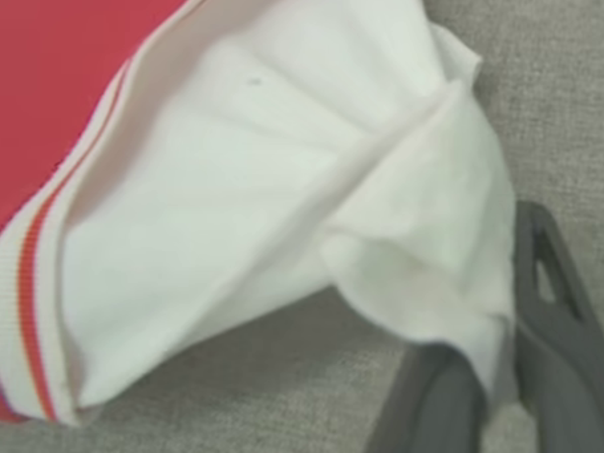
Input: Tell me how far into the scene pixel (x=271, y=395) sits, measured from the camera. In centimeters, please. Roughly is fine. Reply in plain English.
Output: From the viewpoint of this photo, pixel (x=271, y=395) is 15 cm away.
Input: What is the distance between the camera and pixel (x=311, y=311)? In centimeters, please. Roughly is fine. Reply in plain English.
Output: The estimated depth of pixel (x=311, y=311) from the camera is 15 cm.
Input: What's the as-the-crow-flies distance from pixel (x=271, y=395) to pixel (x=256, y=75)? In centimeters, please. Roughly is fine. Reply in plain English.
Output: The estimated distance from pixel (x=256, y=75) to pixel (x=271, y=395) is 8 cm.
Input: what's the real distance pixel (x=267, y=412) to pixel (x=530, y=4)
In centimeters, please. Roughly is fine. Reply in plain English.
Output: The estimated distance from pixel (x=530, y=4) to pixel (x=267, y=412) is 12 cm.
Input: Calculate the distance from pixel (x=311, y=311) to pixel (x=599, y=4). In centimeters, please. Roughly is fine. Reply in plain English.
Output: Taking depth into account, pixel (x=311, y=311) and pixel (x=599, y=4) are 11 cm apart.
